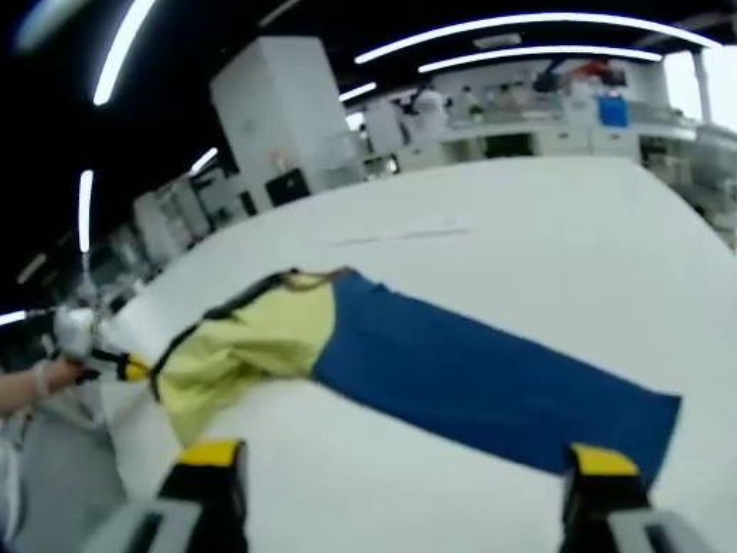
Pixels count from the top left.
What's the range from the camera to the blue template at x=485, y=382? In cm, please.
Roughly 20.6 centimetres.
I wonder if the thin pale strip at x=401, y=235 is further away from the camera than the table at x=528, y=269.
yes
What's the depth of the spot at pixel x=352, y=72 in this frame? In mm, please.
Its depth is about 4842 millimetres.
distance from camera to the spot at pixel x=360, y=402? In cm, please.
23.7 centimetres or so.
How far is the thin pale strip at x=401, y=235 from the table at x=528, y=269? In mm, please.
I'd say 264 millimetres.
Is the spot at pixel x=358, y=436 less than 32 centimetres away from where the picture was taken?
yes
